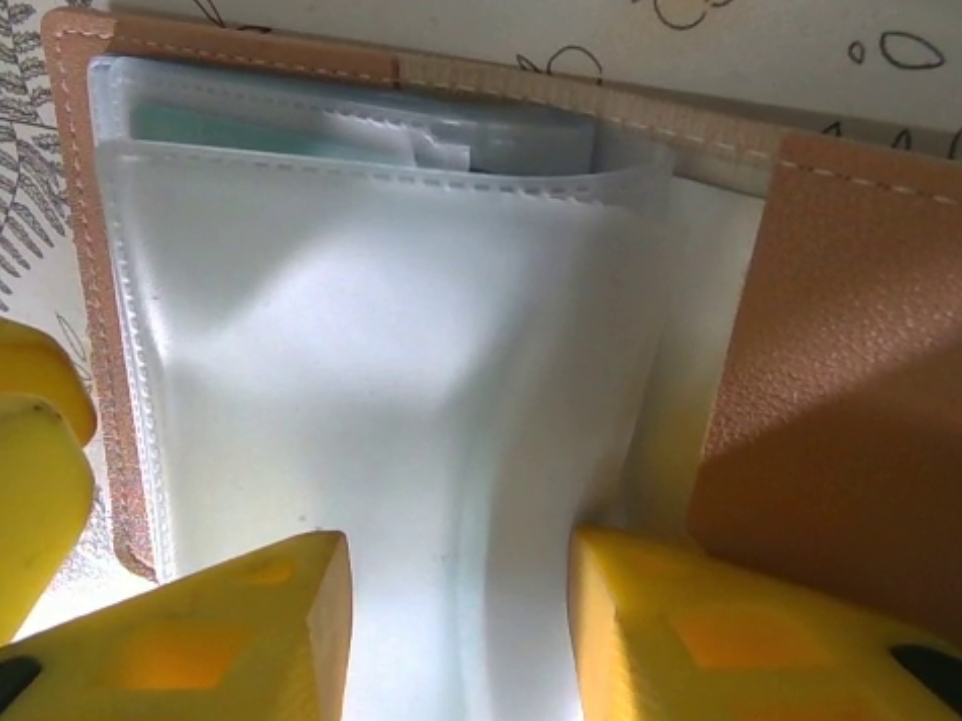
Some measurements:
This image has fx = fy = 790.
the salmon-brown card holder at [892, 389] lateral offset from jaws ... Right 35 mm.
